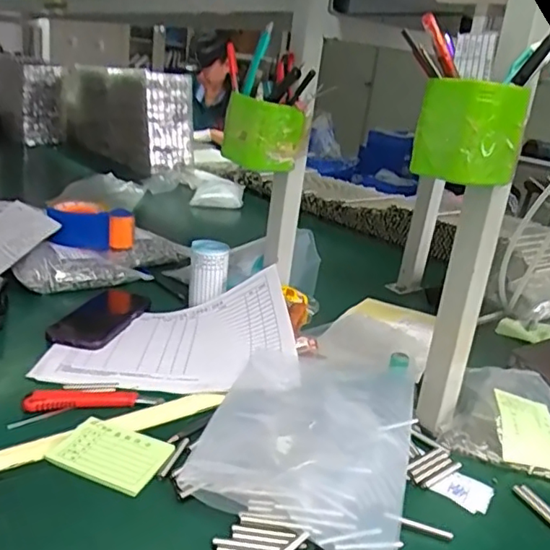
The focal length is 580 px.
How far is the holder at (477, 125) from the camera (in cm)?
50.2
